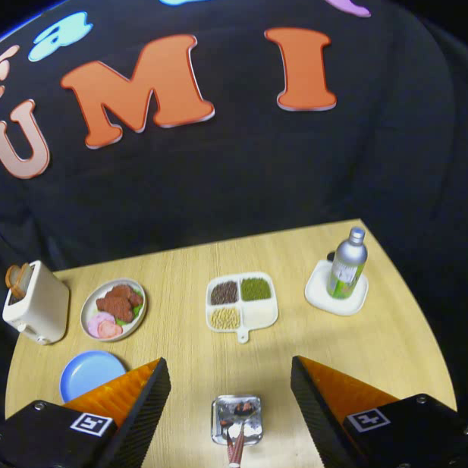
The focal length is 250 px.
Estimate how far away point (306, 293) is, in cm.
52.9
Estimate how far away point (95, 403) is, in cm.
8.2
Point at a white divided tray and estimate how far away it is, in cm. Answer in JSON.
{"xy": [255, 312], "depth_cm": 51.9}
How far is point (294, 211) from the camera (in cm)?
70.0
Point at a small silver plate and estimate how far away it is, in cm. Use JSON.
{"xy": [224, 418], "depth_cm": 31.9}
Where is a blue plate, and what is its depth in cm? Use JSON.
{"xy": [92, 369], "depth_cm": 46.2}
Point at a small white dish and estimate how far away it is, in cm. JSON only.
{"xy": [335, 306], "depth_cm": 49.0}
